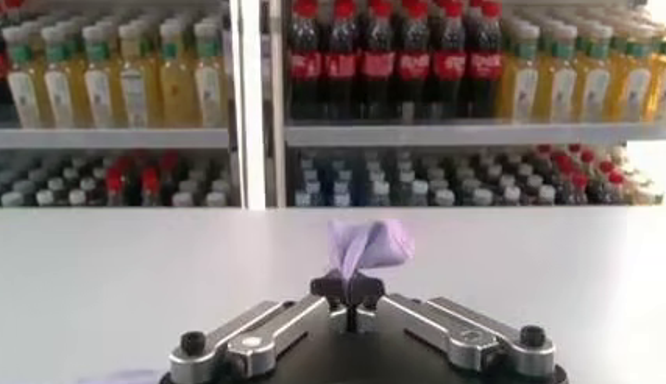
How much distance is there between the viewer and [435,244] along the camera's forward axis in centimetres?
45.3

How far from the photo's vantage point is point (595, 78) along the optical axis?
1.00 m

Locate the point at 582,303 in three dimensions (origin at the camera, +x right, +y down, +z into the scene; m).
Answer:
(0.181, 0.081, 0.376)

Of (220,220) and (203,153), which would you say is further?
(203,153)

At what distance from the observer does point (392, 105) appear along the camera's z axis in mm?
1039

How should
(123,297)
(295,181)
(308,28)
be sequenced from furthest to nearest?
(295,181)
(308,28)
(123,297)

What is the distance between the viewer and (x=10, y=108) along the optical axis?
1.02m

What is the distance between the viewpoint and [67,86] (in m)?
1.00

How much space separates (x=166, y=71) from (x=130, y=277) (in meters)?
0.69

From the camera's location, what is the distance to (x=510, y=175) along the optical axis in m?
1.16

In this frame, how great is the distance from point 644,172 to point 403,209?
0.95 metres

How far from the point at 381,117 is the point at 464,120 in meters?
0.17

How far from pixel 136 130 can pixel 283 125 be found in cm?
29.2

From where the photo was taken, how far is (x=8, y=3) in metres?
1.06

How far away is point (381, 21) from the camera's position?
3.194 ft

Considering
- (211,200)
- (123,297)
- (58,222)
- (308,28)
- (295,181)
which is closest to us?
(123,297)

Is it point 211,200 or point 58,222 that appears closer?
point 58,222

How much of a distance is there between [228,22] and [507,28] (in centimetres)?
54.1

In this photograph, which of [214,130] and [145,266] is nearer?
[145,266]

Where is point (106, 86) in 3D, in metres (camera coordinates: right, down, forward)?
(-0.441, -0.206, 0.999)

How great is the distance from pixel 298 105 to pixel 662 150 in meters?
0.91

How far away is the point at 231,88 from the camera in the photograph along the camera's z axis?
895mm

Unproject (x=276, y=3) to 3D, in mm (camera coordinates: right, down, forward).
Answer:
(-101, -337, 914)
